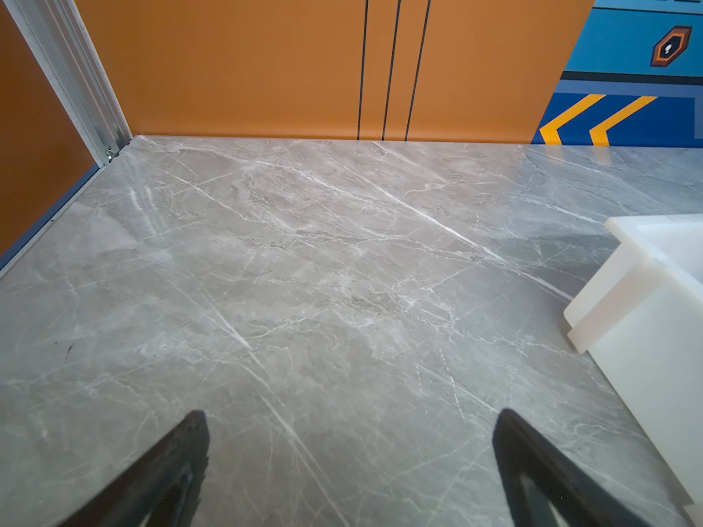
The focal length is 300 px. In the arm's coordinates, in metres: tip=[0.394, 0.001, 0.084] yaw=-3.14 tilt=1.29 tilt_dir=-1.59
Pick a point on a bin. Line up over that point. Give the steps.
Bin: at (672, 328)
Spot straight below the gripper: (348, 483)
Gap right in the picture ≈ 0.157 m
Gap up in the picture ≈ 0.049 m
Picture right, in the arm's axes = (cos(yaw), sin(yaw)) = (cos(-3.14), sin(-3.14)) = (-1.000, -0.002)
Picture up, in the arm's axes = (-sin(yaw), cos(yaw)) = (0.002, -1.000)
Move = gap right * picture right + gap up * picture up = 0.157 * (-1.000, -0.002) + 0.049 * (0.002, -1.000) = (-0.157, -0.049) m
New position = tip + move = (0.394, 0.001) + (-0.157, -0.049) = (0.237, -0.048) m
Distance to move = sqrt((-0.157)^2 + (-0.049)^2) = 0.164 m
Lined up already (within 0.02 m)? 0.164 >= 0.02, so no
